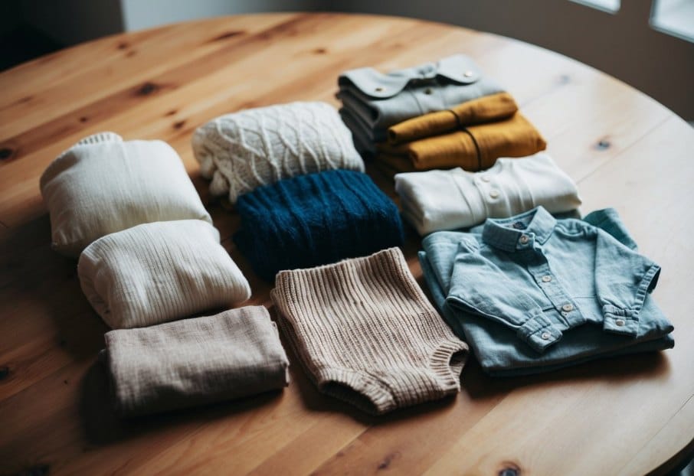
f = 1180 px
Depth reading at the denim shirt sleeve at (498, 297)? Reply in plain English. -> The denim shirt sleeve at (498, 297) sits about 1.37 metres away.
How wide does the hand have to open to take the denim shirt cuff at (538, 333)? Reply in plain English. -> Probably around 0.05 metres.
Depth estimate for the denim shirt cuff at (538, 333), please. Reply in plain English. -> Approximately 1.32 metres.
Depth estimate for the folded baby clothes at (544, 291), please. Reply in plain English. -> 1.38 metres from the camera.
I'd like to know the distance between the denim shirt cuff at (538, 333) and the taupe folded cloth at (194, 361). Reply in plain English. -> About 0.38 metres, straight-line.
